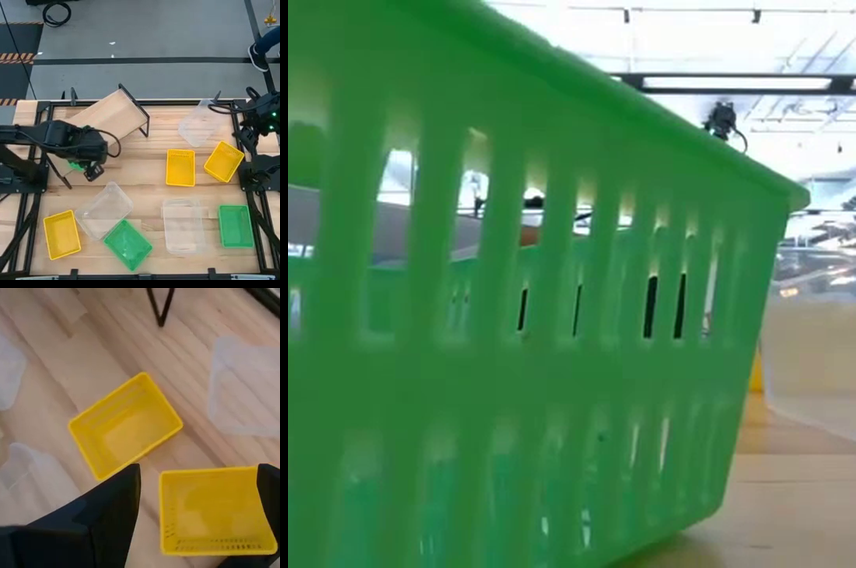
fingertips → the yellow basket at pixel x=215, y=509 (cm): 30.5
